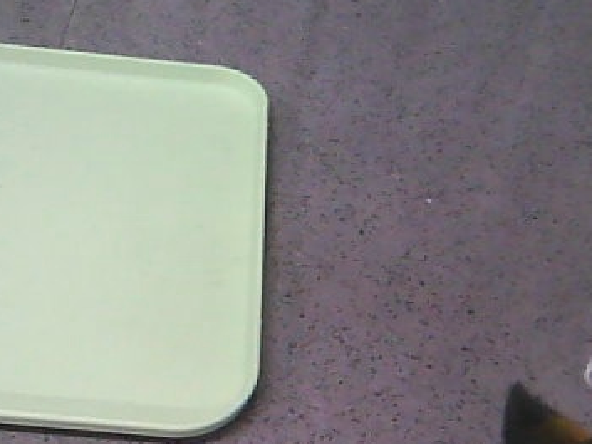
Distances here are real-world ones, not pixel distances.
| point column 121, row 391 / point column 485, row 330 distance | 171 millimetres |
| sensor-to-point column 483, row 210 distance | 458 millimetres |
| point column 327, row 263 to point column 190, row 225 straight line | 72 millimetres |
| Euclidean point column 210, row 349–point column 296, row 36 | 280 millimetres |
